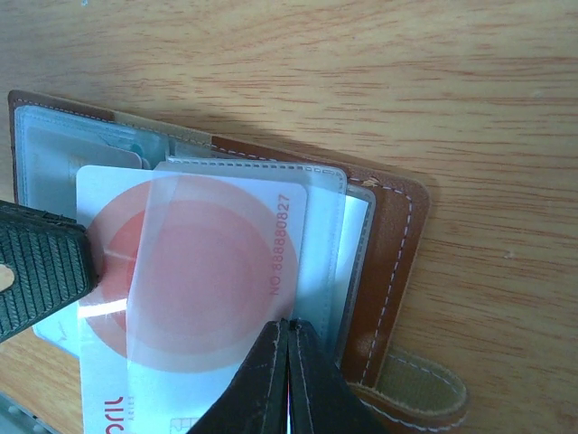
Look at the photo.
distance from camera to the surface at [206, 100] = 4.0in.
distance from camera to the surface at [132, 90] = 4.5in.
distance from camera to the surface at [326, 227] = 3.3in.
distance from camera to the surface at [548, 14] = 2.5in.
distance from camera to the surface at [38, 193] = 4.7in.
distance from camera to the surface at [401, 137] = 3.1in.
